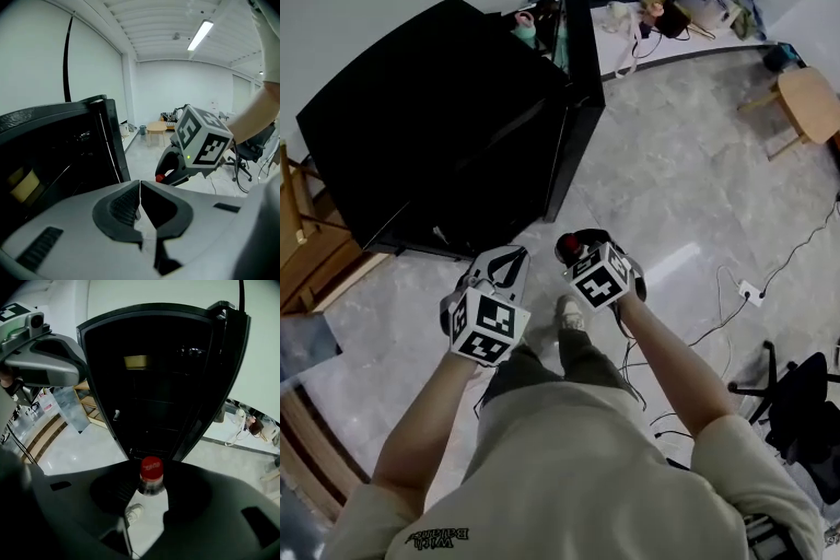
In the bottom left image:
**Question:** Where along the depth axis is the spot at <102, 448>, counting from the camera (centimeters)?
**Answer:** roughly 104.5 cm

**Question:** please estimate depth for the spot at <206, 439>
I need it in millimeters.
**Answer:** roughly 905 mm

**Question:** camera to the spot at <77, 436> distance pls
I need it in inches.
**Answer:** roughly 48.0 in

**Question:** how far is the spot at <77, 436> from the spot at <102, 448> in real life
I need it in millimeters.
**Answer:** roughly 557 mm

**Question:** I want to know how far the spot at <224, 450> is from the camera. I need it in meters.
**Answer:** roughly 0.783 m

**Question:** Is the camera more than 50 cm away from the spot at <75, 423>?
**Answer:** yes

